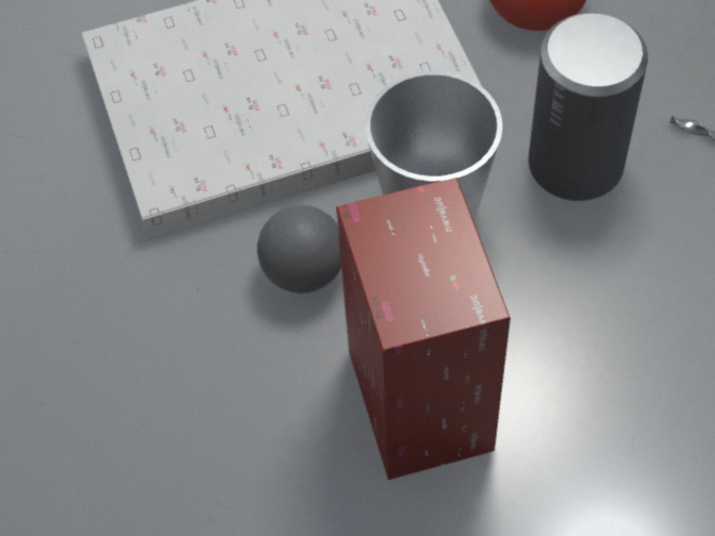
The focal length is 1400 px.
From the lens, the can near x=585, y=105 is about 33 inches away.
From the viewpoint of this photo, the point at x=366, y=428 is 34 inches away.
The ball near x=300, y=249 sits 34 inches from the camera.
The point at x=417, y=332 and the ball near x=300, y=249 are 7 inches apart.
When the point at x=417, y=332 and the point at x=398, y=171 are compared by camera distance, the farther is the point at x=398, y=171.
